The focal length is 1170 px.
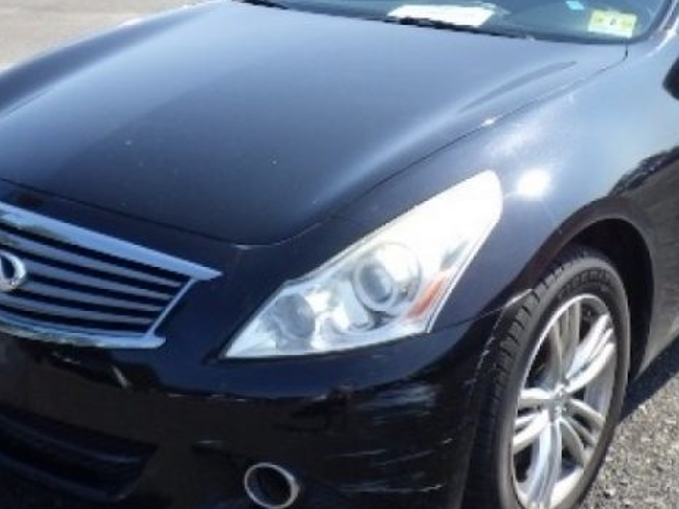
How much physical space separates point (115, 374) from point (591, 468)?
1304 millimetres

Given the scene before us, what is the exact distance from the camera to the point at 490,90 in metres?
3.06

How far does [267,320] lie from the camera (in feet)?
8.05

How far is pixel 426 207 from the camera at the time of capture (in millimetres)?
2596

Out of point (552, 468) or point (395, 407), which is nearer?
point (395, 407)

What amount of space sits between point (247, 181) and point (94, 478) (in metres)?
0.75

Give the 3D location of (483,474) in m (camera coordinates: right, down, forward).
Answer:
(0.32, 0.49, 2.64)

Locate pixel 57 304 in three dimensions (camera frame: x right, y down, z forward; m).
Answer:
(-0.62, 0.11, 2.61)

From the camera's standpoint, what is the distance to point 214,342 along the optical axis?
2.44 meters

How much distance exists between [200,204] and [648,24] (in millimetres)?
1555

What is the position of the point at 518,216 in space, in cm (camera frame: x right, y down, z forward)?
(41, -9, 266)

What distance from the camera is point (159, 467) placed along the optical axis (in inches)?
99.8

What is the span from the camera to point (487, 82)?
10.2ft

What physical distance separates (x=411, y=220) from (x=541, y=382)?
57 cm

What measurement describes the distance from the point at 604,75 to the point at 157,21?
164cm

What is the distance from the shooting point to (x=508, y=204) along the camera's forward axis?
2666 millimetres

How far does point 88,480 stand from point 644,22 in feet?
6.70

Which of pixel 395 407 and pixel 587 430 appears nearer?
pixel 395 407

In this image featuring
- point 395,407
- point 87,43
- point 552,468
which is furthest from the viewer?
point 87,43

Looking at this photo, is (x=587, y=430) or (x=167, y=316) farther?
(x=587, y=430)

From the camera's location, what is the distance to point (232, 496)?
2524 mm

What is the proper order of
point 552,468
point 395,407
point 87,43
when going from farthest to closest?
point 87,43 > point 552,468 > point 395,407

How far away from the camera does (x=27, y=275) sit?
2.67 meters
